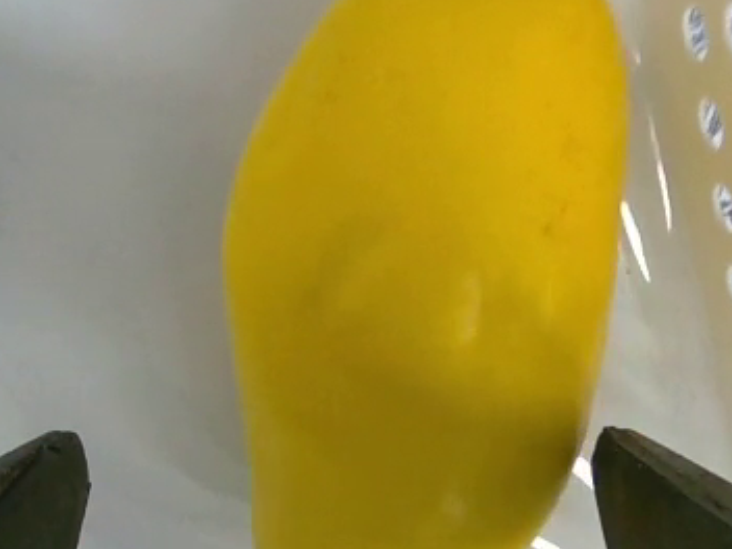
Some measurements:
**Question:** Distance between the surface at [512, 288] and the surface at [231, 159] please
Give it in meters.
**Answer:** 0.070 m

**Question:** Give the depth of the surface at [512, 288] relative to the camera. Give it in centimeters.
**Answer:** 13.0 cm

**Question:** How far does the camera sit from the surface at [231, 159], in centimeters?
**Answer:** 17.5 cm

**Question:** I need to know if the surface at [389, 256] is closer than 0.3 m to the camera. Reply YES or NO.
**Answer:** YES

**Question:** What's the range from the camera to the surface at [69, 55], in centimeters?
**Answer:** 17.0 cm

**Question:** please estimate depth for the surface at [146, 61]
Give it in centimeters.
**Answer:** 17.1 cm

